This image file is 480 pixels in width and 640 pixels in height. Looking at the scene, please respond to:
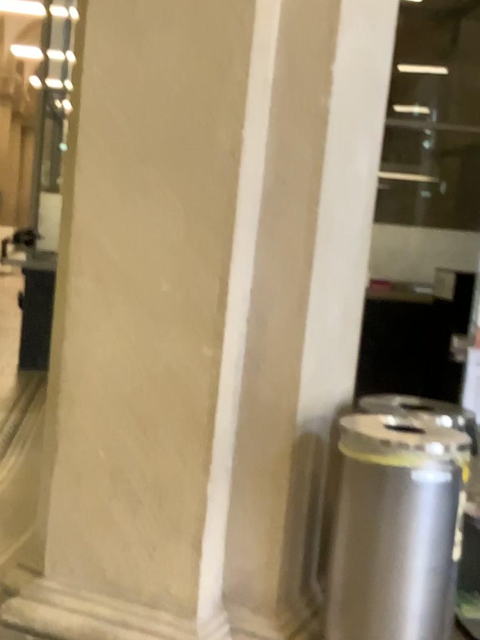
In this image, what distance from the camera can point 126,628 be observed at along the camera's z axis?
2851mm

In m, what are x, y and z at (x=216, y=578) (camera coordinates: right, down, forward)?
(-0.07, 0.75, 2.84)

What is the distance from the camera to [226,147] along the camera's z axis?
2.71 m

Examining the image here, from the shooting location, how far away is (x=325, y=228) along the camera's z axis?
9.78ft

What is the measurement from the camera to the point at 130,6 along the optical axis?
111 inches

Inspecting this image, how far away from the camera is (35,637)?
2.91 meters

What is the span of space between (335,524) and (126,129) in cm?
128

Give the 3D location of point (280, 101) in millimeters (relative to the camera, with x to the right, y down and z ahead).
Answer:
(116, -627, 2834)

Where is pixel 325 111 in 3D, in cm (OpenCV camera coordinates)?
(25, -61, 289)

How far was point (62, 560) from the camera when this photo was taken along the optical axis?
2997 mm

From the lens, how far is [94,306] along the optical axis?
2898mm

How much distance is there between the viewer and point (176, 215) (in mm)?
2774

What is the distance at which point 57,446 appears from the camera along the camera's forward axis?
298 centimetres

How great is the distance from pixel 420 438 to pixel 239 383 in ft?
1.78
